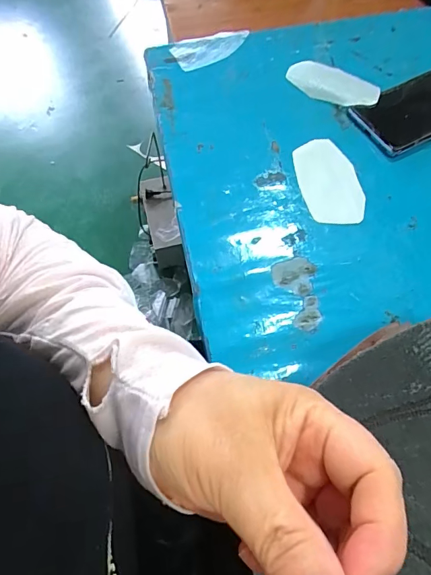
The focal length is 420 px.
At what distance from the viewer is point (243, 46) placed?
0.478m

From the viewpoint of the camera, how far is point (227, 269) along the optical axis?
0.346 m

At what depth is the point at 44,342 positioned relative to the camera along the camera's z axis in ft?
0.737

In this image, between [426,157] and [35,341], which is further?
[426,157]

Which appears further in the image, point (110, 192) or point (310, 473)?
point (110, 192)

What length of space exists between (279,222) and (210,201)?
0.064 metres

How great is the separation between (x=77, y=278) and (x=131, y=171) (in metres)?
1.142

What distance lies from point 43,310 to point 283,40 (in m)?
0.427

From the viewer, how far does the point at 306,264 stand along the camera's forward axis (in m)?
0.345

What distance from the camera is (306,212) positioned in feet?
1.208

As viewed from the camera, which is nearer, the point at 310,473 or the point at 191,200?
the point at 310,473

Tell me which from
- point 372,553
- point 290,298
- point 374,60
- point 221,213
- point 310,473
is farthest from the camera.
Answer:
point 374,60

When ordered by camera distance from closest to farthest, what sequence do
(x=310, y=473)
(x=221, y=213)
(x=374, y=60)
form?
(x=310, y=473)
(x=221, y=213)
(x=374, y=60)

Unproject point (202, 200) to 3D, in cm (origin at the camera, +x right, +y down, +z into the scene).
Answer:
(-1.2, -7.8, 37.4)

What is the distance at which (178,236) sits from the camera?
3.667 feet

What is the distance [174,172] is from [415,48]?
34.2cm

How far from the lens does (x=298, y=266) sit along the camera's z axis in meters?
0.344

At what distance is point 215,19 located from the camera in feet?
1.691

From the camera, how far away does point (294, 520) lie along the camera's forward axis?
0.438 ft

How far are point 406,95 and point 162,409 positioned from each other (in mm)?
428

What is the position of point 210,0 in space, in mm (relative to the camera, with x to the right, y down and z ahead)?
(-7, -372, 539)

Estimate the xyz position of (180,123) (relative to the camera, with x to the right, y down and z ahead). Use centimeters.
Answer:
(-3.5, -16.5, 41.8)

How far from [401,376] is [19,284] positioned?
0.746 ft
